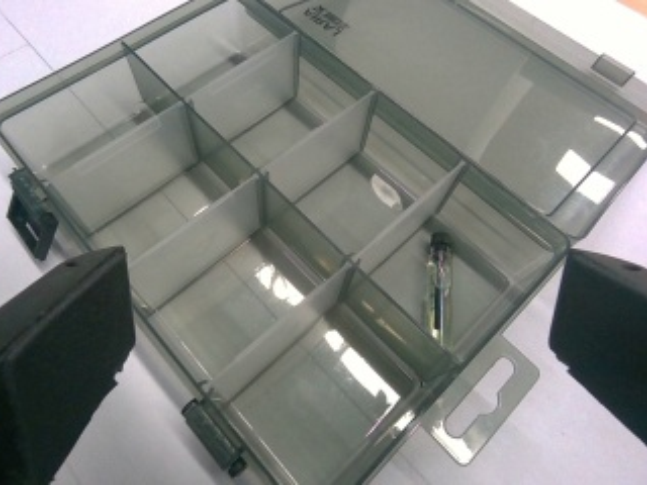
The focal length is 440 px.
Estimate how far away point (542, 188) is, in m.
0.21
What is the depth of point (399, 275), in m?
0.19
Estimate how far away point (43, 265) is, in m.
0.19
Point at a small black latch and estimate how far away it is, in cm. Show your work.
Position in the image: (31, 219)
Edges: (10, 175), (47, 249)
Size in pixels = sqrt((47 - 10)**2 + (249 - 175)**2) = 83 px
Physical size ~ 3.2 cm
Depth = focal length * physical size / size in pixels = 440 * 3.2 / 83 = 17.0 cm
